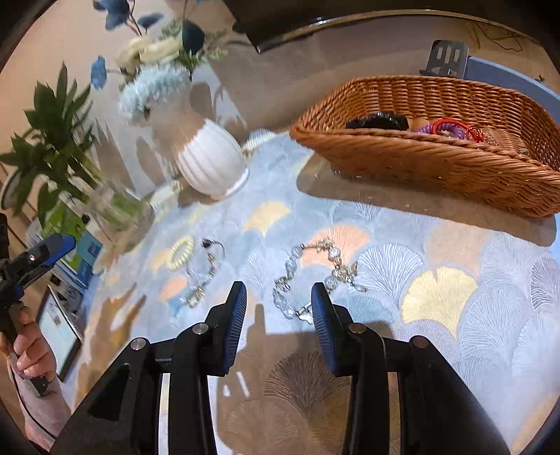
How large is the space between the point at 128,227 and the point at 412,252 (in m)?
0.50

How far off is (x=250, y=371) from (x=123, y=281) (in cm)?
34.3

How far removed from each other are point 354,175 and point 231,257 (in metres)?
0.15

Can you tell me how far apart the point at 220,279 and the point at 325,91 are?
35.4 cm

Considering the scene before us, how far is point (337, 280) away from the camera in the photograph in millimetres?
150

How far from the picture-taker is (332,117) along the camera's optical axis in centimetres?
21.4

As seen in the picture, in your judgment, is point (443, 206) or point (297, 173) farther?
point (297, 173)

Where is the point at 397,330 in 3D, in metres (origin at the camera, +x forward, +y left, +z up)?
(0.108, -0.072, -0.059)

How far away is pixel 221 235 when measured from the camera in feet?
0.84

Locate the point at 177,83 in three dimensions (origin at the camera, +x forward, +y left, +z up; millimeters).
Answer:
(175, 112, 166)

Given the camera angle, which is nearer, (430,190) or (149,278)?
(430,190)

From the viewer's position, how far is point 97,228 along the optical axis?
46.4cm

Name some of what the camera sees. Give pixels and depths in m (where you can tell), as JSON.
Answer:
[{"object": "wicker basket", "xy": [402, 154], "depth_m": 0.124}, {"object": "grey stand", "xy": [447, 59]}, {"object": "clear crystal bracelet", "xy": [314, 273]}, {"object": "red cord bracelet", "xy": [450, 127]}, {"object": "glass vase", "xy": [115, 209]}, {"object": "cream coil band", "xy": [180, 252]}]

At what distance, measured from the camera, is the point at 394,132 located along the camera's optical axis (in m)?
0.12

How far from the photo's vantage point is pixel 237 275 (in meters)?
0.20

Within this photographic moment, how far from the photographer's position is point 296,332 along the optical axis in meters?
0.14

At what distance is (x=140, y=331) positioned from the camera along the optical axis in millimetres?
218

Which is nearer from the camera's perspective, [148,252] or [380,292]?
[380,292]
